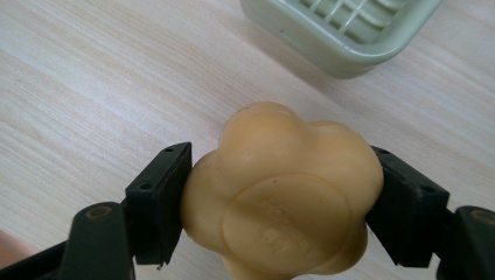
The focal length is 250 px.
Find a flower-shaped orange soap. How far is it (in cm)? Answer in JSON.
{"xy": [283, 189], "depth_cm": 6.8}
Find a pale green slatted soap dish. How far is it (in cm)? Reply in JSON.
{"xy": [341, 46], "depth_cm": 10.6}
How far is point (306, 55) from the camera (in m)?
0.132
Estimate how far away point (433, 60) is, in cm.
13.4
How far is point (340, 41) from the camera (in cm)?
10.6
